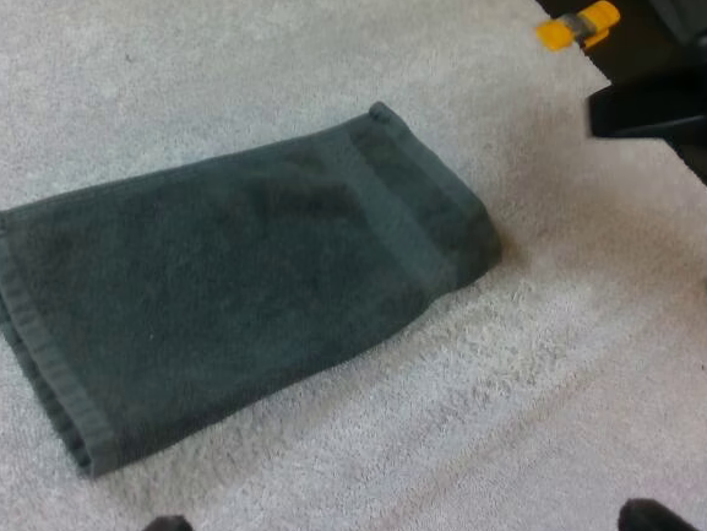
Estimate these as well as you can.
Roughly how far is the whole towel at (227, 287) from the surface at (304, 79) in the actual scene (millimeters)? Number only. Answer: 168
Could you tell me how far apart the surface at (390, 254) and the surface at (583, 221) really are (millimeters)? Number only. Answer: 167
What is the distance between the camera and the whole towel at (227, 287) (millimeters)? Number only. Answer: 395
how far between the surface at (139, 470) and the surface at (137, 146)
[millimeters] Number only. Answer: 177
